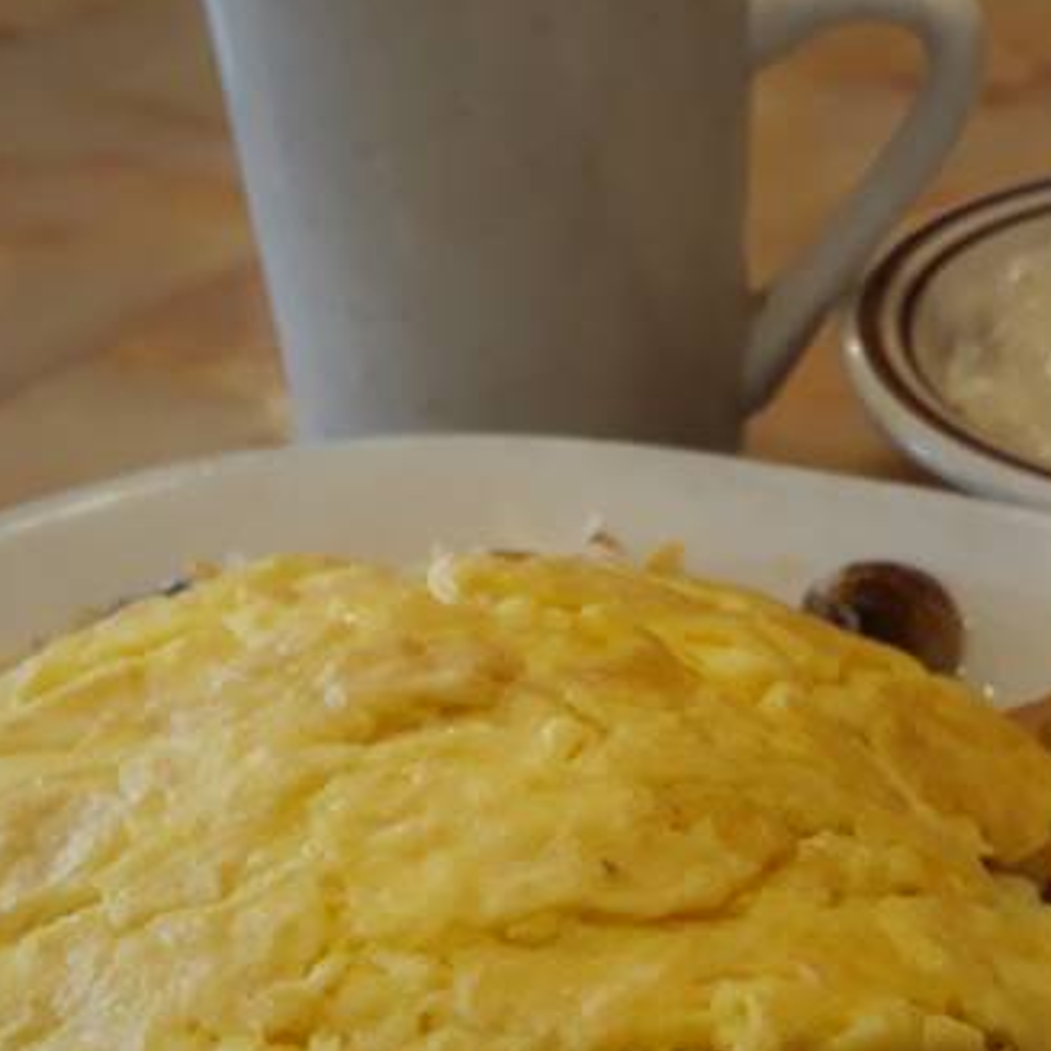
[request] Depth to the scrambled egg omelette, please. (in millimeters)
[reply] 340 mm.
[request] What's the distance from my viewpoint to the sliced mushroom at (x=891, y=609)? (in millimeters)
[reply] 424 mm.
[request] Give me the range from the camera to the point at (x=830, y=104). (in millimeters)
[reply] 669 mm.
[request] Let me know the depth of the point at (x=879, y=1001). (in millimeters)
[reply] 347 mm.
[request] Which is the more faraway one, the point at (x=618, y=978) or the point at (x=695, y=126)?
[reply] The point at (x=695, y=126).
